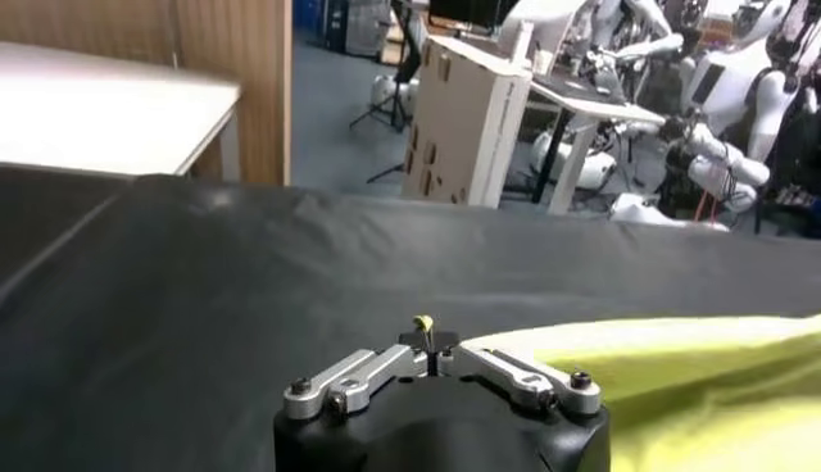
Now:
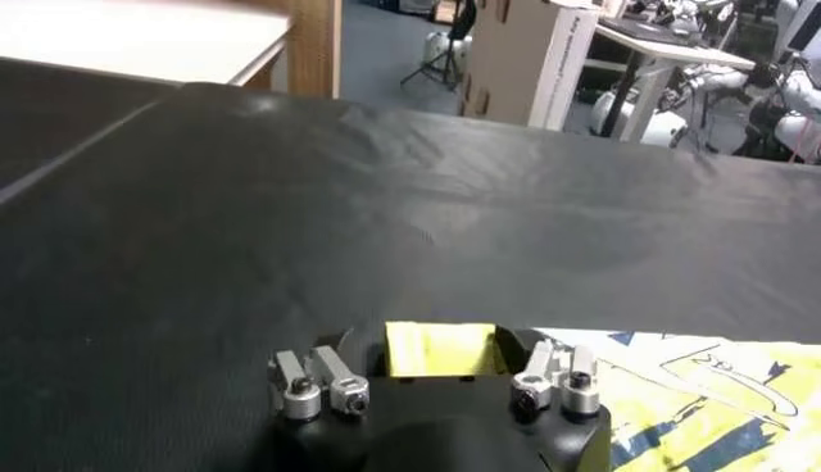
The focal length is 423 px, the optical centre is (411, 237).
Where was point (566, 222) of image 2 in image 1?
[510, 313]
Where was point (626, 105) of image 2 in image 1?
[562, 146]
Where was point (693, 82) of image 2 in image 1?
[617, 128]
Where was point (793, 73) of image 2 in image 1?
[697, 126]
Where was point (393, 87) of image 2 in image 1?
[342, 132]
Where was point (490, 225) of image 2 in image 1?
[442, 324]
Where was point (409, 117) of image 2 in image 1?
[362, 203]
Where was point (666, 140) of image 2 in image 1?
[598, 177]
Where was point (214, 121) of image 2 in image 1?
[170, 223]
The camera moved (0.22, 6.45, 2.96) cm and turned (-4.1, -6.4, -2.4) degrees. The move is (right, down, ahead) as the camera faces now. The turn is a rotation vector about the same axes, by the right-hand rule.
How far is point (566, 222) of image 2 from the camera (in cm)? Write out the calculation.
Match in image 1: (510, 313)
Lens distortion: small
With the camera's turn undone = (510, 313) rotated by (4.1, 6.4, 2.4) degrees = (557, 289)
Shift in y = 289 − 222 = 67 px
Pixels from centre = 289 − 237 = 52 px
Depth = (focal length × move down − pixels from centre × move ahead) ÷ shift = (423 × 6.45 − 52 × 2.96) ÷ 67 = (2728.35 − 153.92) ÷ 67 = 2574.43 ÷ 67 = 38.4 cm
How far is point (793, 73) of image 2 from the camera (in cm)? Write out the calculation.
Match in image 1: (697, 126)
Lens distortion: small
With the camera's turn undone = (697, 126) rotated by (4.1, 6.4, 2.4) degrees = (785, 96)
Shift in y = 96 − 73 = 23 px
Pixels from centre = 96 − 237 = -141 px
Depth = (focal length × move down − pixels from centre × move ahead) ÷ shift = (423 × 6.45 − (-141) × 2.96) ÷ 23 = (2728.35 − (-417.36)) ÷ 23 = 3145.71 ÷ 23 = 136.8 cm
